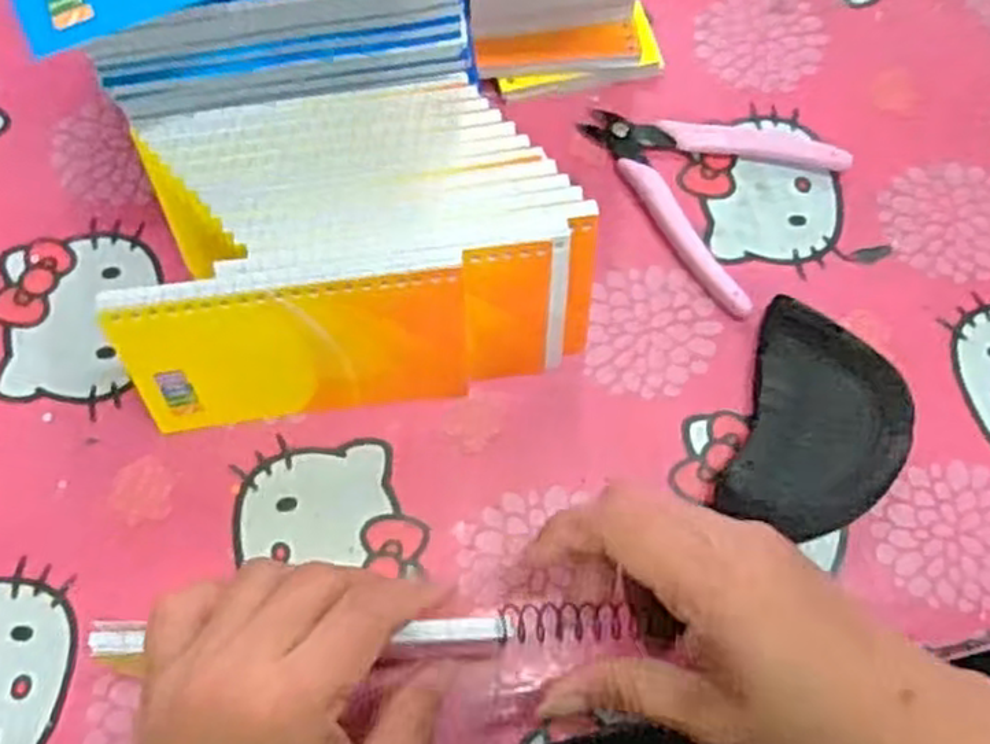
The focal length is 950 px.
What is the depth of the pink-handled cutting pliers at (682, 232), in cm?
45.0
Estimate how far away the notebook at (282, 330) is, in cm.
37.5
